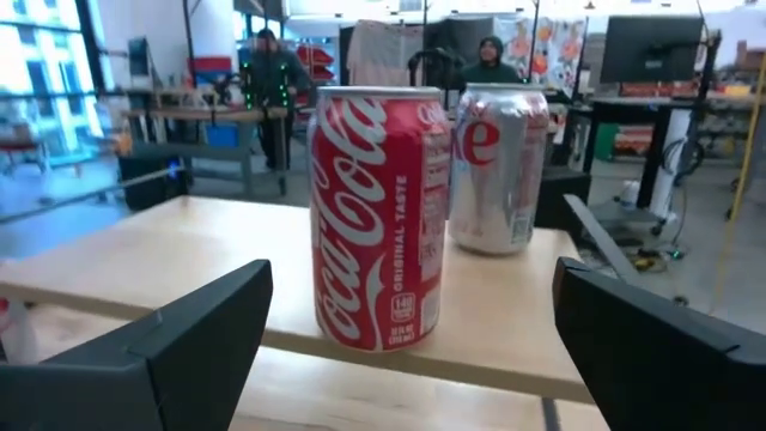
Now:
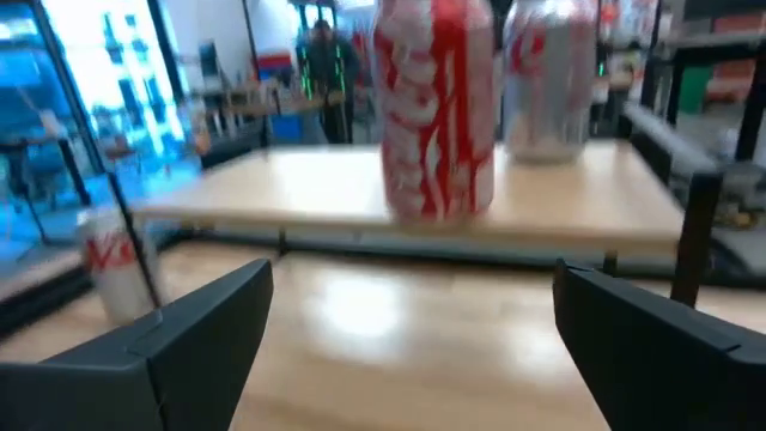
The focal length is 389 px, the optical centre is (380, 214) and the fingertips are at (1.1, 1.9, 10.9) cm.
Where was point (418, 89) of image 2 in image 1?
[362, 207]
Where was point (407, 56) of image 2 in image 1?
[351, 169]
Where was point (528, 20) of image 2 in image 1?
[482, 111]
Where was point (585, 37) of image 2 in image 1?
[537, 138]
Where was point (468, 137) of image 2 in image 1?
[417, 263]
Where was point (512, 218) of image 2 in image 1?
[458, 347]
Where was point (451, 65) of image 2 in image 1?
[403, 186]
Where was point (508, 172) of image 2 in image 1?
[450, 260]
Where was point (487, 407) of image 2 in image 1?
out of view
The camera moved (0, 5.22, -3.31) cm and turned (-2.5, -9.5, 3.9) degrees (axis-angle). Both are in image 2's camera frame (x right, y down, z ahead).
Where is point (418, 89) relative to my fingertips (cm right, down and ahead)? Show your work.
Same point in image 1: (362, 207)
Lens distortion: small
Corrected for the turn = (362, 207) rotated by (2.5, 9.5, -3.9) degrees = (426, 189)
Disparity in y = 189 − 89 = 100 px
Pixels from centre = 189 − 214 = -25 px
Depth = (focal length × move down − pixels from centre × move ahead) ÷ disparity = (389 × 5.22 − (-25) × (-3.31)) ÷ 100 = (2030.58 − 82.75) ÷ 100 = 1947.83 ÷ 100 = 19.5 cm
Right of the camera = (x − centre x) × depth ÷ focal length = (418 − 380) × 19.5 ÷ 389 = 1.9 cm
Down from the camera = (y − centre y) × depth ÷ focal length = (89 − 214) × 19.5 ÷ 389 = -6.3 cm
From the fingertips = (right, down, depth) − fingertips = (1.9, -6.3, 19.5) − (1.1, 1.9, 10.9) = (0.8, -8.2, 8.6) cm
Would the fingertips close on that exact spot? no
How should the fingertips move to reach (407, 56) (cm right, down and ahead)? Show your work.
Same point in image 1: (351, 169)
Lens distortion: small
Corrected for the turn = (351, 169) rotated by (2.5, 9.5, -3.9) degrees = (412, 152)
Disparity in y = 152 − 56 = 96 px
Pixels from centre = 152 − 214 = -62 px
Depth = (focal length × move down − pixels from centre × move ahead) ÷ disparity = (389 × 5.22 − (-62) × (-3.31)) ÷ 96 = (2030.58 − 205.22) ÷ 96 = 1825.36 ÷ 96 = 19.0 cm
Right of the camera = (x − centre x) × depth ÷ focal length = (407 − 380) × 19.0 ÷ 389 = 1.3 cm
Down from the camera = (y − centre y) × depth ÷ focal length = (56 − 214) × 19.0 ÷ 389 = -7.7 cm
From the fingertips = (right, down, depth) − fingertips = (1.3, -7.7, 19.0) − (1.1, 1.9, 10.9) = (0.2, -9.6, 8.1) cm
Would the fingertips close on that exact spot? no
